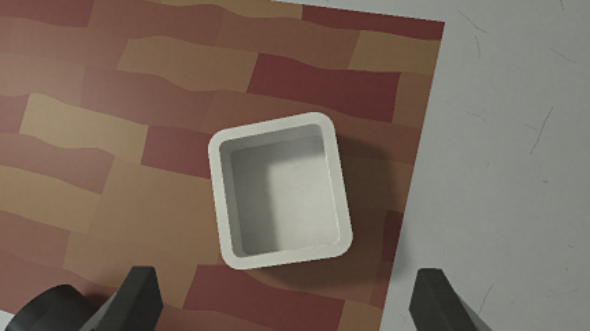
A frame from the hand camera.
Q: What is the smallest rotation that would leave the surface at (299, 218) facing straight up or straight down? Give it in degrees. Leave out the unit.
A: 0
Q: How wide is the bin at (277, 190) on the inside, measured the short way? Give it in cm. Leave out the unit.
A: 7.4
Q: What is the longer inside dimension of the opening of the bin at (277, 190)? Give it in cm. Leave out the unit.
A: 8.3
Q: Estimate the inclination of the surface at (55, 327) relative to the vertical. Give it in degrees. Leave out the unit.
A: 55
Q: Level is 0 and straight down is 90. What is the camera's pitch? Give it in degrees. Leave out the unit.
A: 77
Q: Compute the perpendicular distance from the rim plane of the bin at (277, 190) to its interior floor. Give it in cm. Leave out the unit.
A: 2.9
